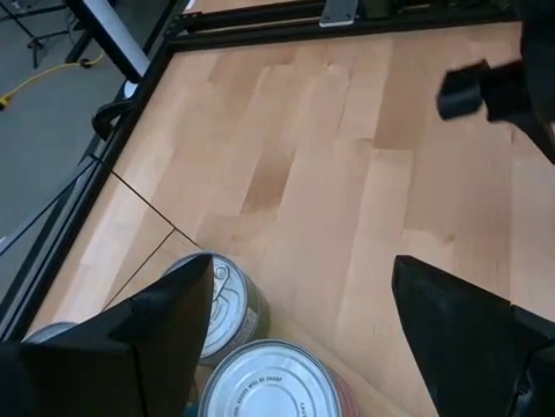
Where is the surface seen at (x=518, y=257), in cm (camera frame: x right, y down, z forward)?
(21.7, 4.4, 34.1)

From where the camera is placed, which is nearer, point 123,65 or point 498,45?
point 498,45

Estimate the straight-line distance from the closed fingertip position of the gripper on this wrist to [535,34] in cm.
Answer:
22.2

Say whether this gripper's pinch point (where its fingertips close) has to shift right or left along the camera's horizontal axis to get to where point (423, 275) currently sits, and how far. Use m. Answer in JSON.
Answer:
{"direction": "right", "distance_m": 0.029}

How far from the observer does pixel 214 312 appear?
28.7 cm

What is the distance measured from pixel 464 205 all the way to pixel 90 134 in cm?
233.4

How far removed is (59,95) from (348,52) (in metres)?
2.69

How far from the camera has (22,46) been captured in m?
3.17

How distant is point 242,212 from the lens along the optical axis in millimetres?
456

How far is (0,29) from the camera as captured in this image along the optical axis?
137.73 inches

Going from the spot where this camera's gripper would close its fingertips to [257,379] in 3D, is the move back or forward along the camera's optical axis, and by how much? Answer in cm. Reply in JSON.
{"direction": "forward", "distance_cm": 11.0}

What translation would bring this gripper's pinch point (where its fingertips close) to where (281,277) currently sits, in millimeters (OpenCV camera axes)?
(-2, 53, 289)

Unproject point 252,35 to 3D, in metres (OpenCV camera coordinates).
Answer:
(-0.041, -0.285, 0.617)

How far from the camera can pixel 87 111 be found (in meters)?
2.39

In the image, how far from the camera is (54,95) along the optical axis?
261.8 centimetres

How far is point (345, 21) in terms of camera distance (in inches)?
21.86

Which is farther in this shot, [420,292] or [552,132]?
[552,132]

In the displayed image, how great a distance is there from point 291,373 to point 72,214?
43.8cm

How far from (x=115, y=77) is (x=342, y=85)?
2.42 meters

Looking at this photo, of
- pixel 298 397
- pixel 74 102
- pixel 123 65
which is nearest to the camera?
pixel 298 397

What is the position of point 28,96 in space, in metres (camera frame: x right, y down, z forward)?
(-1.871, -0.838, 2.729)

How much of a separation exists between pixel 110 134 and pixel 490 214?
54.0 centimetres

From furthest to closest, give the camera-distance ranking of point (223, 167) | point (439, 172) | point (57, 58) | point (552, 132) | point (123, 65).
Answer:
1. point (57, 58)
2. point (123, 65)
3. point (223, 167)
4. point (439, 172)
5. point (552, 132)

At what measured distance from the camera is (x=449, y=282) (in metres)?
0.09

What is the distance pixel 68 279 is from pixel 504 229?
1.682 ft

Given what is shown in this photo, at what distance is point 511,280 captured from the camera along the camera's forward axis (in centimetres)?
33.3
